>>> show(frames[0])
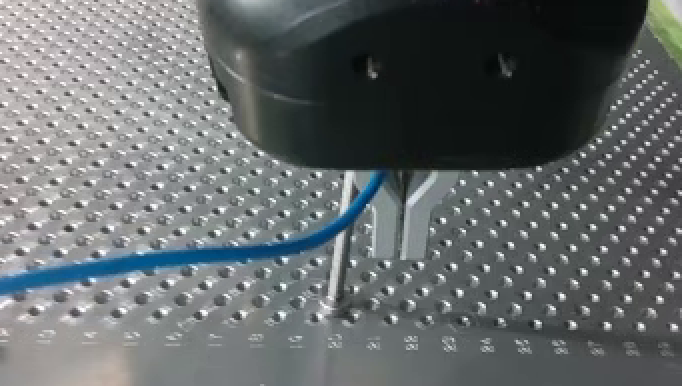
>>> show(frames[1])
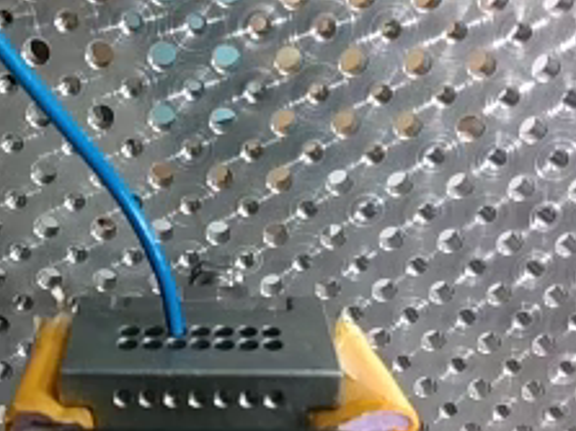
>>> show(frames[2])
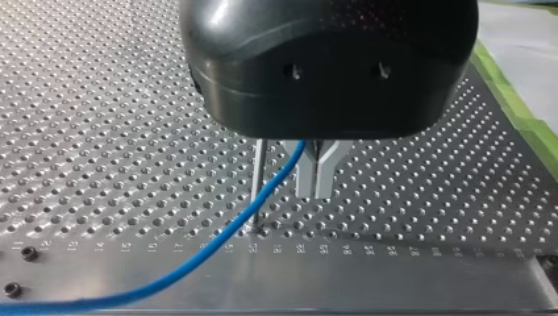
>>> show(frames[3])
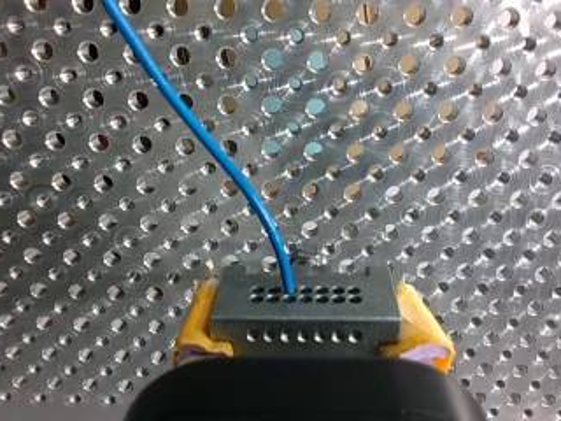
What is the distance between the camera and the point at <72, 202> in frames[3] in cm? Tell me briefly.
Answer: Approximately 26.3 cm.
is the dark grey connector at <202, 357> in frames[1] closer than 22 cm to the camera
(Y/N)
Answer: Y
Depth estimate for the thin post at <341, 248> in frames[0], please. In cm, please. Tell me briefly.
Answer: It's about 29.5 cm away.
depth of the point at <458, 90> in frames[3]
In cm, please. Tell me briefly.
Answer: 23.6 cm or so.
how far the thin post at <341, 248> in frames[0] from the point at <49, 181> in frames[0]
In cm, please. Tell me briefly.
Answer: That's roughly 20.2 cm.
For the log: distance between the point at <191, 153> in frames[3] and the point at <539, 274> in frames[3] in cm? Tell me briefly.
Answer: Best guess: 18.6 cm.
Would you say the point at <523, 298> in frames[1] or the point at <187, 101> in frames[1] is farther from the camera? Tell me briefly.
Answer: The farther one is the point at <523, 298> in frames[1].
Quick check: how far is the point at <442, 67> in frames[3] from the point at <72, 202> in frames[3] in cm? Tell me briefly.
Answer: Approximately 18.5 cm.
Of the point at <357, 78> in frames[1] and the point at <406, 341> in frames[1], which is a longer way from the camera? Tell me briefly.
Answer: That's the point at <406, 341> in frames[1].
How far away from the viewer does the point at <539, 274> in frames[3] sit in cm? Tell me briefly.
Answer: About 26.8 cm.
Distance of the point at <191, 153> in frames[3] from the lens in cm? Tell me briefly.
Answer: Maybe 25.2 cm.
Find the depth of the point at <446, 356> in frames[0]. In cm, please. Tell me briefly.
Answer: It's about 30.6 cm away.
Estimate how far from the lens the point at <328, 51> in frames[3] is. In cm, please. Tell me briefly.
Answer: Somewhere near 23.3 cm.
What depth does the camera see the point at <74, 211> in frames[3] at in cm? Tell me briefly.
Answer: Depth: 26.4 cm.
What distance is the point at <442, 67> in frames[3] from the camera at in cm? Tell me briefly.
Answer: 23.3 cm.
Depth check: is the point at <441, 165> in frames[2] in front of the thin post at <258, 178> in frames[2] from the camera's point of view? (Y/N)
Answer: N
